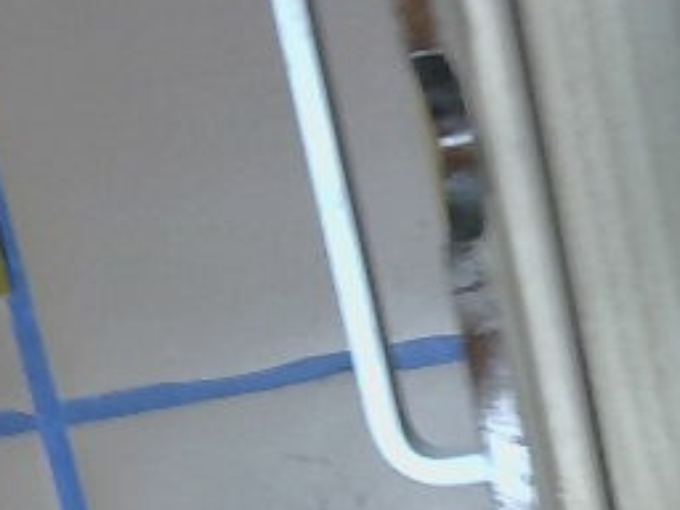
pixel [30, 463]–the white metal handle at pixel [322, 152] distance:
16.4 cm
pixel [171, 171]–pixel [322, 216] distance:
5.8 cm
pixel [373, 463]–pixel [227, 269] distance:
9.0 cm
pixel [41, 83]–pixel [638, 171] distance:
24.0 cm
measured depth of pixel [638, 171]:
32.6 cm
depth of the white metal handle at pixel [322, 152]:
45.3 cm
